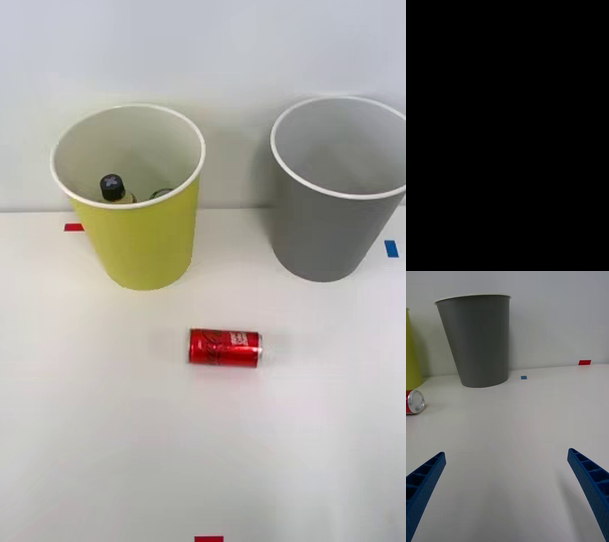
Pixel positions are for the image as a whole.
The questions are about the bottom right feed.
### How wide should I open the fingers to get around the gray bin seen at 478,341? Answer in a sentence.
From the image, the width of the gray bin seen at 478,341 is estimated at 6.7 inches.

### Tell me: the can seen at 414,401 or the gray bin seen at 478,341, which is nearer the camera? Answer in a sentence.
Between the can seen at 414,401 and the gray bin seen at 478,341, the one closer to the camera is the can.

